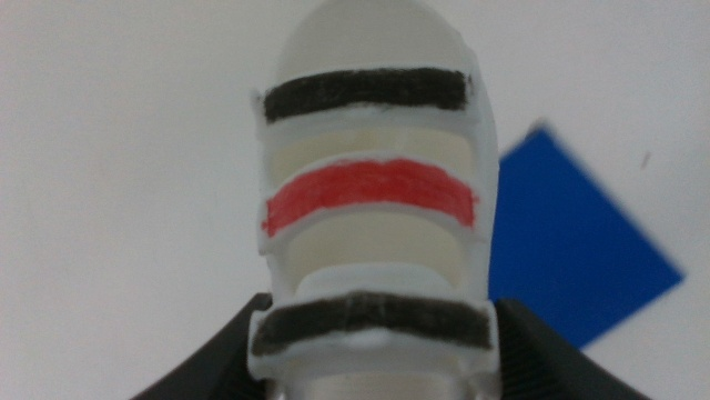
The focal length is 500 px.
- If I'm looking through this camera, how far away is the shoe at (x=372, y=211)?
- 88 mm.
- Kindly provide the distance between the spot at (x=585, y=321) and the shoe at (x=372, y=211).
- 191 mm.
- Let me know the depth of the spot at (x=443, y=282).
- 91 mm.
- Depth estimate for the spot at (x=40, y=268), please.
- 319 mm.
